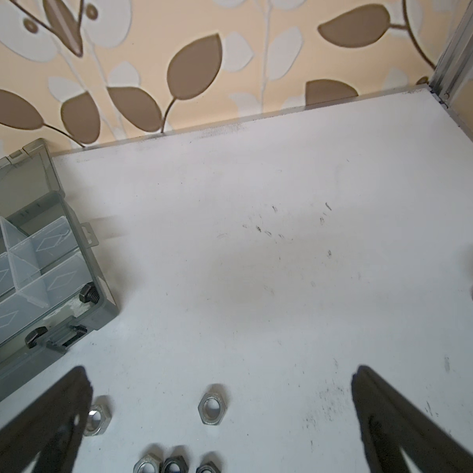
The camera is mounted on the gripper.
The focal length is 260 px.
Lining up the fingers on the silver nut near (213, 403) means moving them 6 mm to the left and 172 mm down.
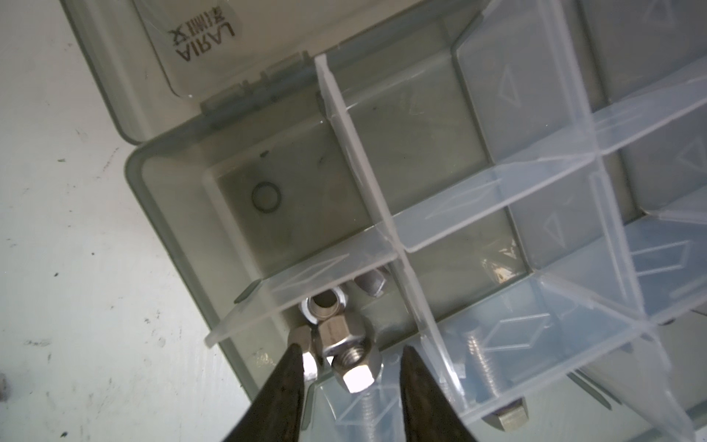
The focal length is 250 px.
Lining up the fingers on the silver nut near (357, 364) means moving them 2 mm to the right and 25 mm down.
